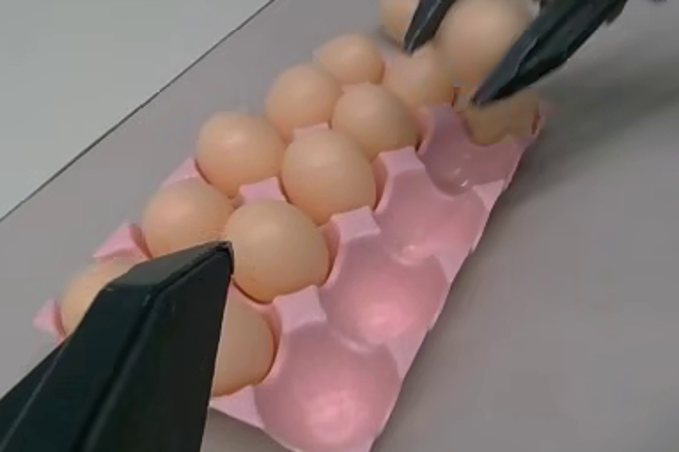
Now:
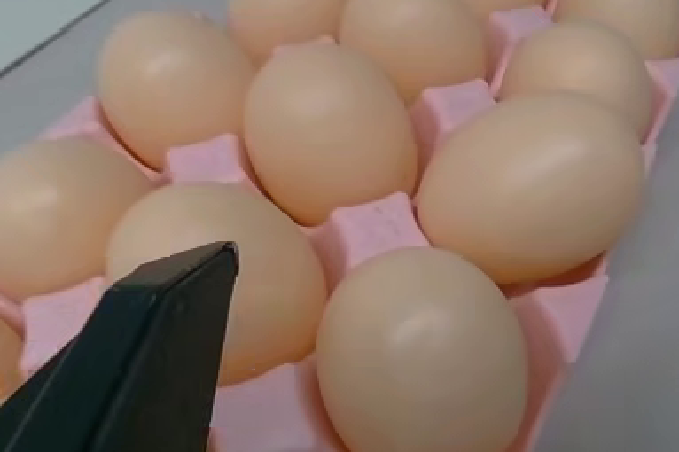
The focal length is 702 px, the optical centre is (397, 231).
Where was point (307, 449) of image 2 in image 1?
[324, 321]
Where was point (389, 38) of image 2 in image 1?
[359, 124]
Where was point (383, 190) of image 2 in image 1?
[358, 204]
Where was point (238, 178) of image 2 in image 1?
[282, 198]
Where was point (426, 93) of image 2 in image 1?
[380, 154]
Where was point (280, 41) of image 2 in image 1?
[296, 126]
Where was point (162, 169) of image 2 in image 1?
[235, 196]
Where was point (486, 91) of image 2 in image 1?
[414, 153]
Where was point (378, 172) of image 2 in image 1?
[355, 197]
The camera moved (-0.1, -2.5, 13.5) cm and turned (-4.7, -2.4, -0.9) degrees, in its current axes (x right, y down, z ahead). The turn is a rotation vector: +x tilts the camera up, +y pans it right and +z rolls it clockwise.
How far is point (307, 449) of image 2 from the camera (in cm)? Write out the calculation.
Match in image 1: (324, 321)
Lens distortion: small
Corrected for the turn = (324, 321) rotated by (4.7, 2.4, 0.9) degrees = (353, 262)
Parallax in y = 262 - 449 = -187 px
Pixels from centre = 262 - 231 = 31 px
Depth = (focal length * move down - pixels from centre * move ahead) / parallax = (702 * (-2.5) - 31 * 13.5) / (-187) = (-1755 - 418.5) / (-187) = -2173.5 / (-187) = 11.6 cm
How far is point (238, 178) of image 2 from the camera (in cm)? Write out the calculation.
Match in image 1: (282, 198)
Lens distortion: small
Corrected for the turn = (282, 198) rotated by (4.7, 2.4, 0.9) degrees = (312, 139)
Parallax in x = 312 - 238 = 74 px
Pixels from centre = 312 - 397 = -85 px
Depth = (focal length * move right - pixels from centre * move ahead) / parallax = (702 * (-0.1) - (-85) * 13.5) / 74 = (-70.2 - (-1147.5)) / 74 = 1077.3 / 74 = 14.6 cm
